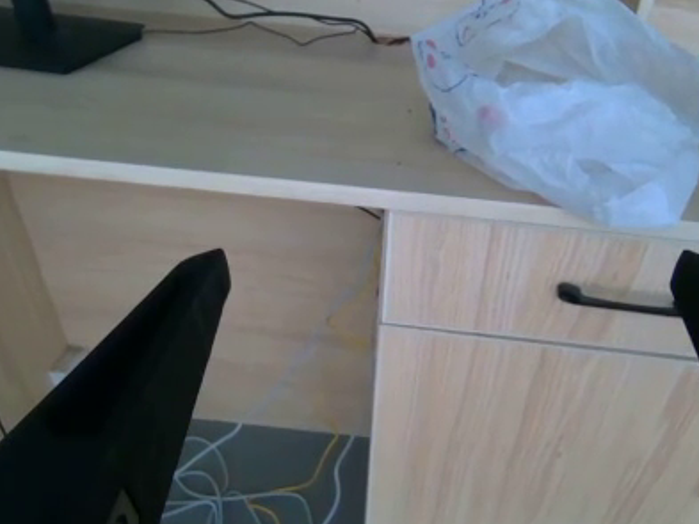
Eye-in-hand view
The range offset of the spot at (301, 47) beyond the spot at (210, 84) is 13.1 cm.
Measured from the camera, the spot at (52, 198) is 111.7 cm away.
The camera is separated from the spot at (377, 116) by 61.9 cm.
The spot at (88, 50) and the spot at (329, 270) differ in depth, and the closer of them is the spot at (88, 50).
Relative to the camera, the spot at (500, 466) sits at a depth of 66.6 cm.
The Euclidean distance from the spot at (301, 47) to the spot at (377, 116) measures 25.3 cm.
